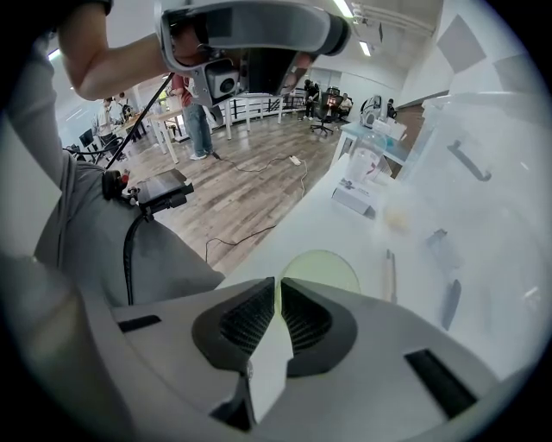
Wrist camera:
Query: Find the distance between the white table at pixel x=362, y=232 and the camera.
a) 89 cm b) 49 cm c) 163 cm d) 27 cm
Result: d
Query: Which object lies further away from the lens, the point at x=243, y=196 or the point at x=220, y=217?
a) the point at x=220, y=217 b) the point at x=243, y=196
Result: b
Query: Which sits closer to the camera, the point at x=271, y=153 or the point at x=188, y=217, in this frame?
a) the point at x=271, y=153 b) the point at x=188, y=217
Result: b
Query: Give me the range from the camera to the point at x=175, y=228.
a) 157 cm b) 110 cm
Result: b
